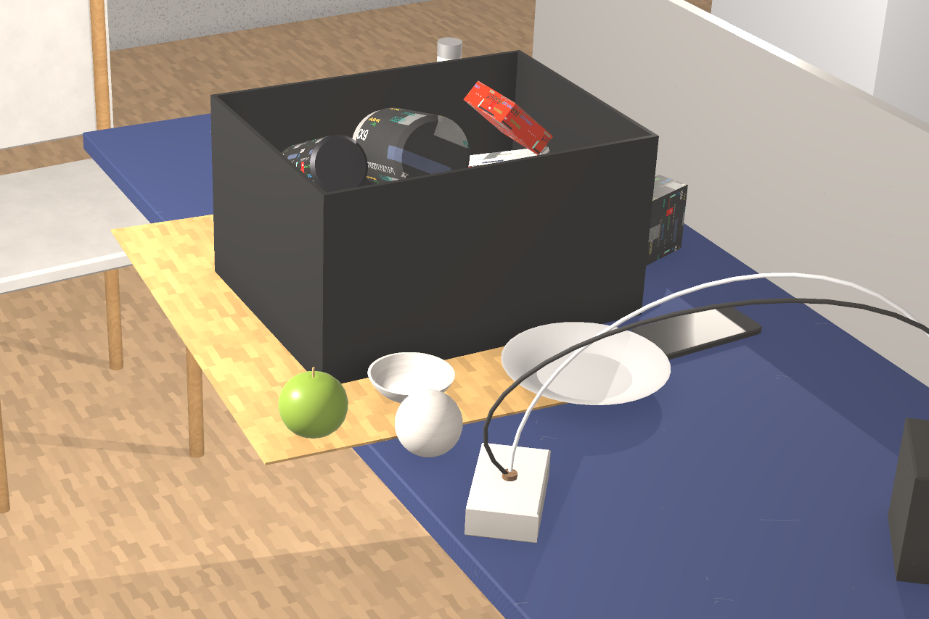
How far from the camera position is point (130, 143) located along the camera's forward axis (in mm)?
2438

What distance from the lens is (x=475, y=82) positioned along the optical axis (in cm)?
215.6

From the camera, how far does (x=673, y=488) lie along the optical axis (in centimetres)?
173.0

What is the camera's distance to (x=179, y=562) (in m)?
3.069

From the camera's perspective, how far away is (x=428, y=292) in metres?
1.882

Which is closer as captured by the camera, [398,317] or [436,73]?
[398,317]

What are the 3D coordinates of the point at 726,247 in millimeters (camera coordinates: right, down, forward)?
(356, -84, 2433)

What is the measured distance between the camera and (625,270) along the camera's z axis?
2.005 metres

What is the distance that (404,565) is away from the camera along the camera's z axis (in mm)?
3089

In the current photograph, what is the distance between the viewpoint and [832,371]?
195.2 cm

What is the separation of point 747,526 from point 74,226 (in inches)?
71.05

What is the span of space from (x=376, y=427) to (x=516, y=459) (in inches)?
6.71

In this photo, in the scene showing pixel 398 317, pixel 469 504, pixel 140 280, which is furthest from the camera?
pixel 140 280

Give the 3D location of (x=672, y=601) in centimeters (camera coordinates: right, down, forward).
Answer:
(18.2, 25.7, 156.9)

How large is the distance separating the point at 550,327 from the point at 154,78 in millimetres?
3387

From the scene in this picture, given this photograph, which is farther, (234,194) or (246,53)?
(246,53)

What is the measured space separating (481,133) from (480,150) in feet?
0.075

